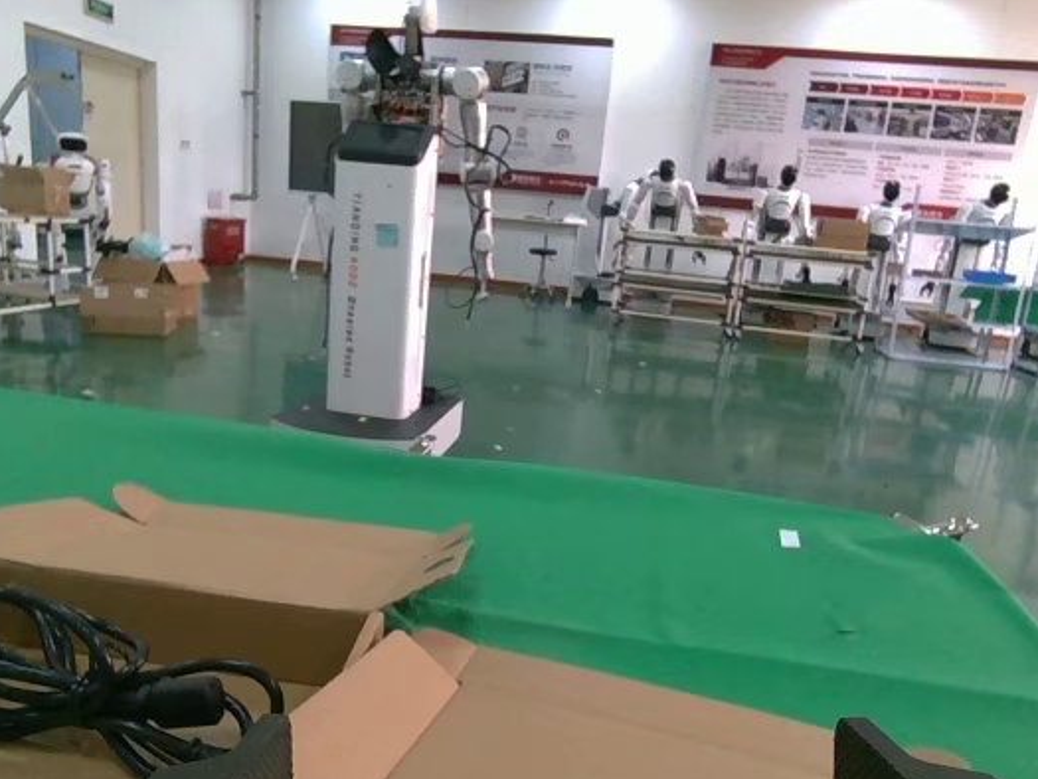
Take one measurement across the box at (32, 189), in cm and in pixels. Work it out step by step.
True size ≈ 29.6 cm
Edges: (30, 215), (34, 166)
Size in pixels = √((34 − 30)² + (215 − 166)²) = 49 px
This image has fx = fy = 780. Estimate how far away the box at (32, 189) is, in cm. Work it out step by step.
Distance = focal length × true size / size in pixels = 780 × 29.6 / 49 = 471.2 cm
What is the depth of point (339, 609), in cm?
44.1
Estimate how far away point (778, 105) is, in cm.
613.6
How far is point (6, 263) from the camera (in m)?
4.964
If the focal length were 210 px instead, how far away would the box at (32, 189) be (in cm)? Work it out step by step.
Distance = focal length × true size / size in pixels = 210 × 29.6 / 49 = 126.9 cm
